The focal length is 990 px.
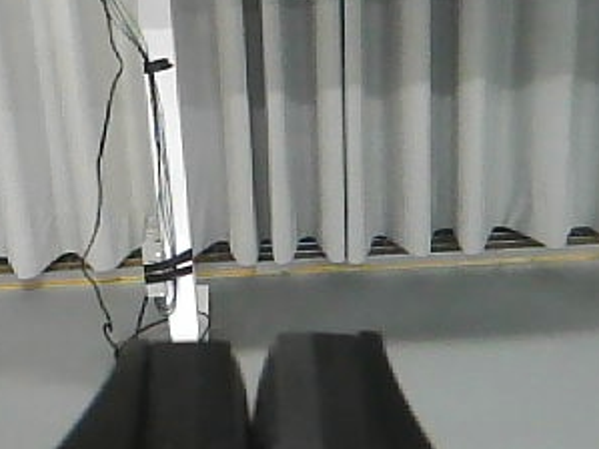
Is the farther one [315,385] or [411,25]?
[411,25]

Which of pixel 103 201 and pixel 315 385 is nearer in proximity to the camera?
pixel 315 385

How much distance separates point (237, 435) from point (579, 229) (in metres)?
2.105

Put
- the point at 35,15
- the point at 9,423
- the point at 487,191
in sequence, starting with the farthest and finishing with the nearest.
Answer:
the point at 487,191 > the point at 35,15 > the point at 9,423

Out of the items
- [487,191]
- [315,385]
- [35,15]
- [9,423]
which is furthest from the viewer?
[487,191]

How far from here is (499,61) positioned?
1907 mm

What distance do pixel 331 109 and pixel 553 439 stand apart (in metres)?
0.712

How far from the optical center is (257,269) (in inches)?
80.52

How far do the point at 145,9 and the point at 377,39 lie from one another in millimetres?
643

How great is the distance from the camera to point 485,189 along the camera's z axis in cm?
200.3

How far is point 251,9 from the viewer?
1.807 m

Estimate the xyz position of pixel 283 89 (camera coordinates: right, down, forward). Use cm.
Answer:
(-3.0, -25.8, 186.7)

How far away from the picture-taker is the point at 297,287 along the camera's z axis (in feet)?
6.593

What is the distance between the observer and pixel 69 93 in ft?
6.100

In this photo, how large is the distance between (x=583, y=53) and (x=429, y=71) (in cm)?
30.0

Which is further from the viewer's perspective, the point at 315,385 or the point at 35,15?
the point at 35,15

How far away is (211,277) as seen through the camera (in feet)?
6.707

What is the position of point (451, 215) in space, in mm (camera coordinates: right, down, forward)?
(315, -20, 2065)

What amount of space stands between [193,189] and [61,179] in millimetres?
268

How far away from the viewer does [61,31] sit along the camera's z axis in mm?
1800

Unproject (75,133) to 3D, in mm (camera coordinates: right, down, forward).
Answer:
(-437, -177, 1897)

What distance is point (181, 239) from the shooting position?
149.1cm

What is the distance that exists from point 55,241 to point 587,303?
3.507 ft
